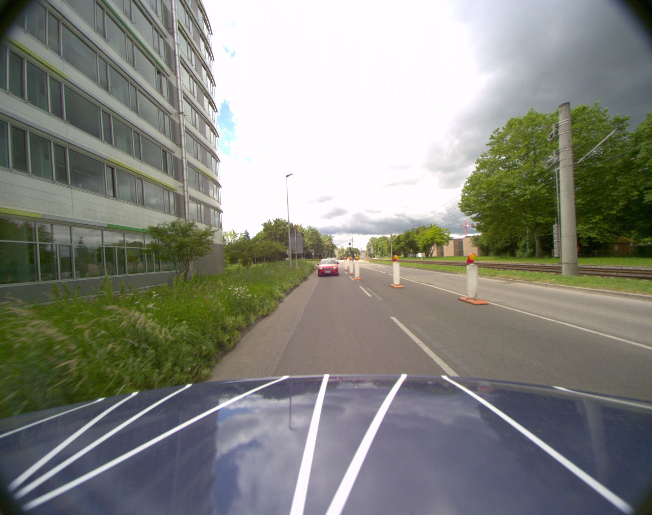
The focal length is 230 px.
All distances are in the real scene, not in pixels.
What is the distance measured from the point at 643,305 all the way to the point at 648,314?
4.14 feet

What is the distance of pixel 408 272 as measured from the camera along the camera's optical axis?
798 inches

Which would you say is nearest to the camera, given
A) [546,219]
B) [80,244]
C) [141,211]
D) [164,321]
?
[164,321]

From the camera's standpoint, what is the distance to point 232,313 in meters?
4.70

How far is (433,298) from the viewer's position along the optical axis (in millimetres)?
8397

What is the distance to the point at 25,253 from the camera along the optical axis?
10.3 metres

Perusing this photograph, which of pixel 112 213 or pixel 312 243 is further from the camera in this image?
pixel 312 243

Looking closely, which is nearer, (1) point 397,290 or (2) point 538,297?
(2) point 538,297

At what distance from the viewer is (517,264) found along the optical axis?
23.5 metres

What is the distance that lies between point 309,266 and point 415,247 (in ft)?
182

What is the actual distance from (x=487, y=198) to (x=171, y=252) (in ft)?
106

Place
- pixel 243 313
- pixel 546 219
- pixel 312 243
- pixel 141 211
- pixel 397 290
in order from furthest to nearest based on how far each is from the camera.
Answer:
1. pixel 312 243
2. pixel 546 219
3. pixel 141 211
4. pixel 397 290
5. pixel 243 313

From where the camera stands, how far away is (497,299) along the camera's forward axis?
7.93m

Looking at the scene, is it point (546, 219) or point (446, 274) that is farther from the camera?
point (546, 219)

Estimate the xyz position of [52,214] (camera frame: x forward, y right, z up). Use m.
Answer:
(11.00, -13.18, 2.17)

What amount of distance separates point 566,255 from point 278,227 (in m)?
61.4

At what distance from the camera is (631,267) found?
14.6 meters

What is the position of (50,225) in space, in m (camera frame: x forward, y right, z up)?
(10.88, -13.18, 1.63)

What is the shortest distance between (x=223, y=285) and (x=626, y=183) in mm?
33079

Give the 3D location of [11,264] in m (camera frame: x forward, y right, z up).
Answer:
(10.28, -14.20, -0.18)

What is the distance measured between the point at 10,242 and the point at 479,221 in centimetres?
4375

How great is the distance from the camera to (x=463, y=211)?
31.5 metres

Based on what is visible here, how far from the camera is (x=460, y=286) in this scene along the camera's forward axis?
1101 cm
